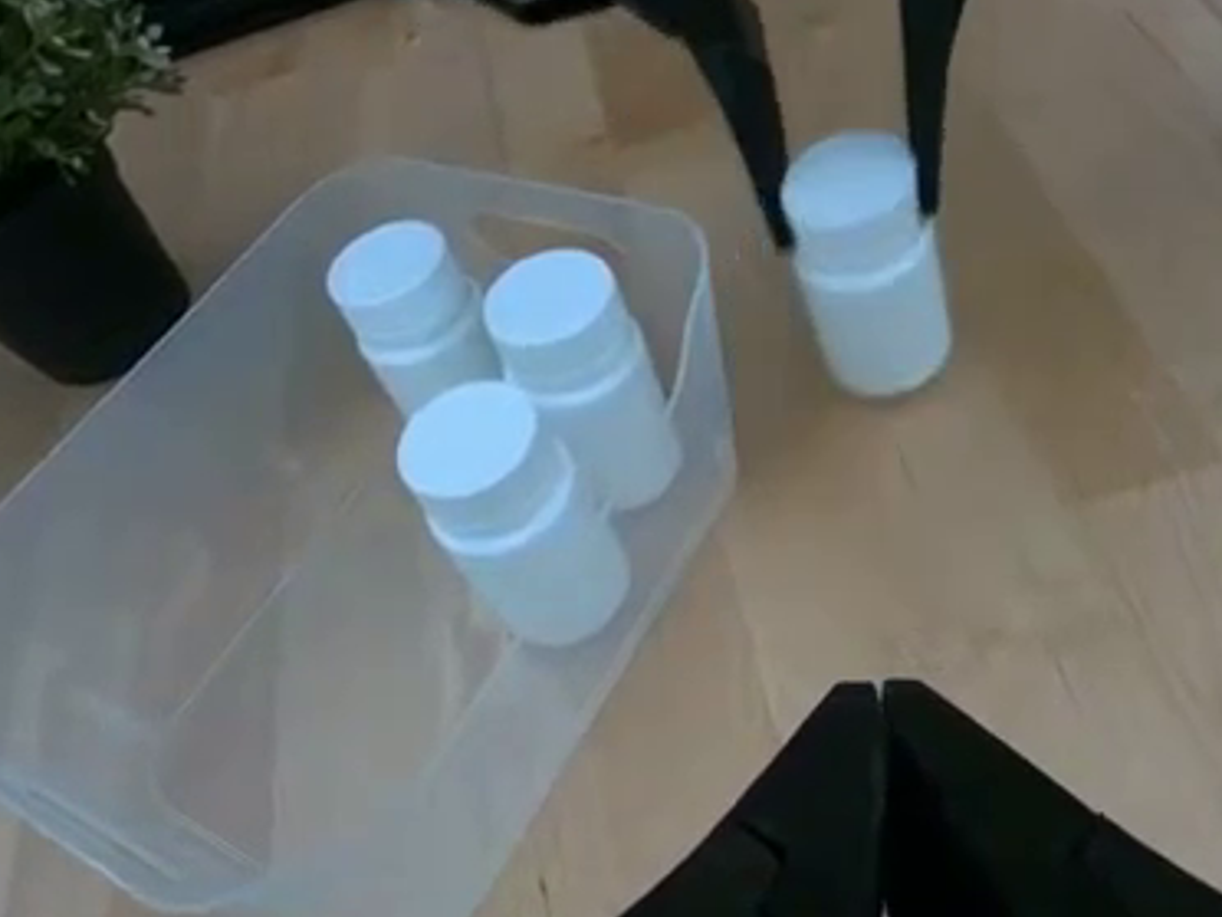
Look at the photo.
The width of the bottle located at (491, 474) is 3.7 centimetres.
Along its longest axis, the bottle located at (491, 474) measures 7.5 centimetres.
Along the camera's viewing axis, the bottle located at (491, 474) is 24.7 centimetres out.
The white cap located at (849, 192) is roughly 3.3 centimetres across.
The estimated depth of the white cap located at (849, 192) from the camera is 27.6 centimetres.
